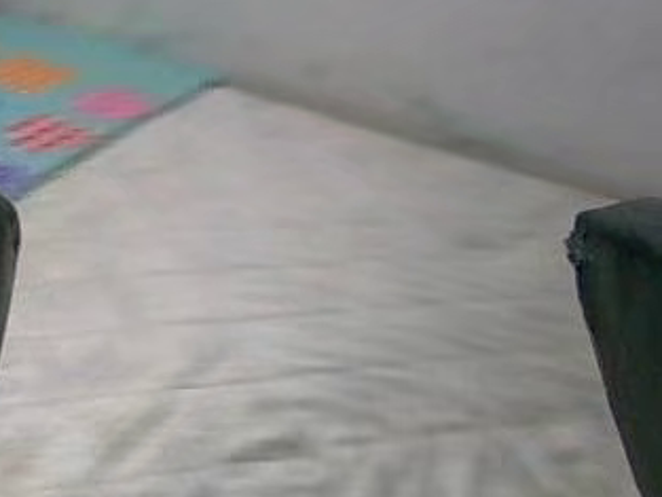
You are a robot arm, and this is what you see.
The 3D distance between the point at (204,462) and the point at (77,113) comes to 72.5 centimetres.
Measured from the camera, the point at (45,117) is 122.4 centimetres away.
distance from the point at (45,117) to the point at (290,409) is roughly 66.8 centimetres
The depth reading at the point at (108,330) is 83.2 centimetres.
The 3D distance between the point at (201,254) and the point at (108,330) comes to 18.6 centimetres.
